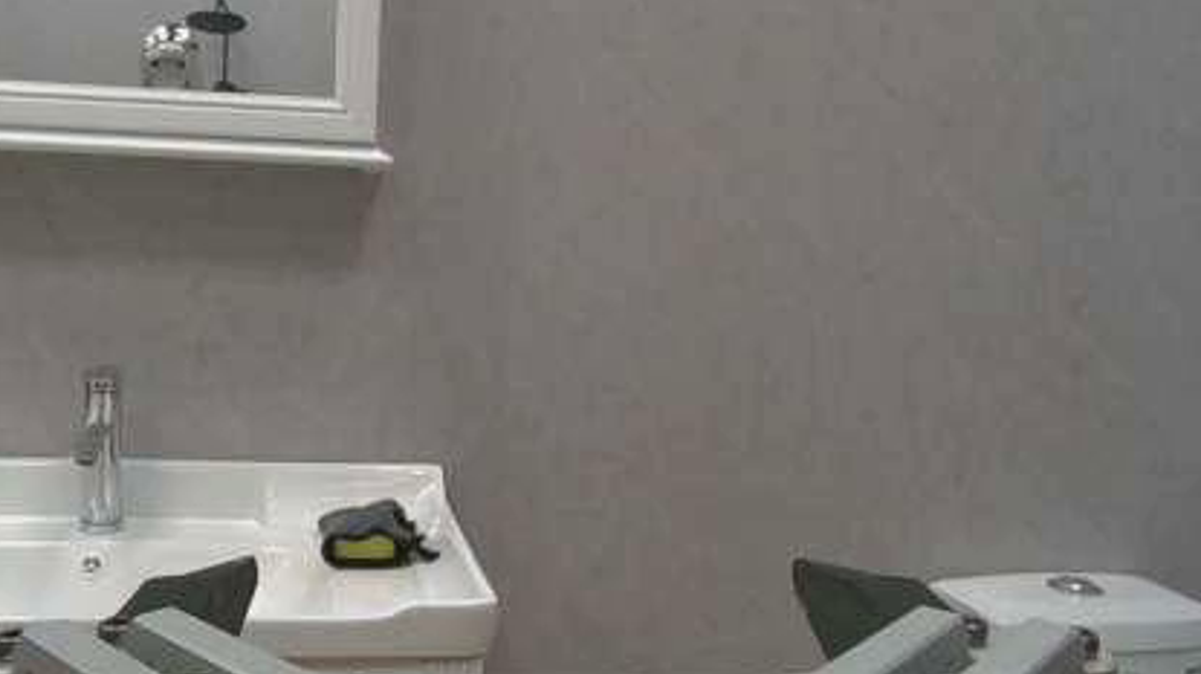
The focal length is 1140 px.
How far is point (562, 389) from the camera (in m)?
1.454
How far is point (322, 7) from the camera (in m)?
1.288
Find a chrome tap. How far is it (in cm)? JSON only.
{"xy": [96, 441], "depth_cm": 127.4}
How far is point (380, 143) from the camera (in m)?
1.392
